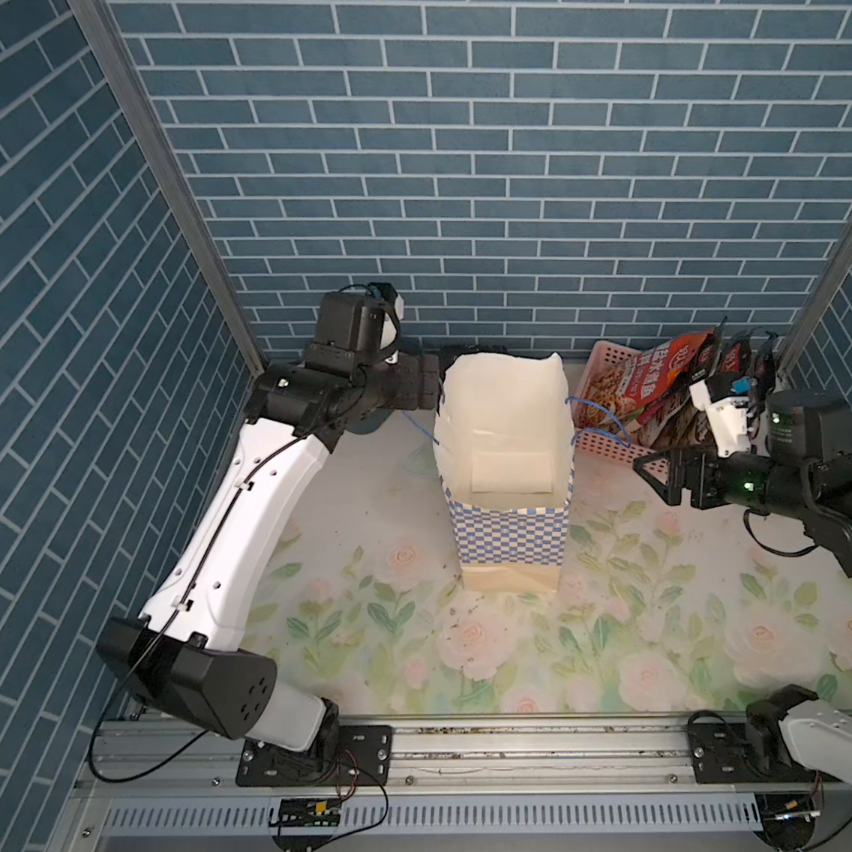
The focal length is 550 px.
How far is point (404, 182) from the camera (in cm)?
95.6
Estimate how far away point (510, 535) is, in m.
0.757
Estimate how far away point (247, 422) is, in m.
0.476
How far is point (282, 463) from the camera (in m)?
0.458
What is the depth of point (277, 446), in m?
0.459
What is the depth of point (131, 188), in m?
0.849
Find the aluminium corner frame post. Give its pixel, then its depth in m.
(169, 172), 0.907 m
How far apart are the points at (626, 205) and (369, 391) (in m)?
0.659
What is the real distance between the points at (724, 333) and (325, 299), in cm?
70.2
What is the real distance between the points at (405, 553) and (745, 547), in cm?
58.9
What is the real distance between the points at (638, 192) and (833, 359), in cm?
53.1
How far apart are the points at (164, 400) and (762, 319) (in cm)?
117.7
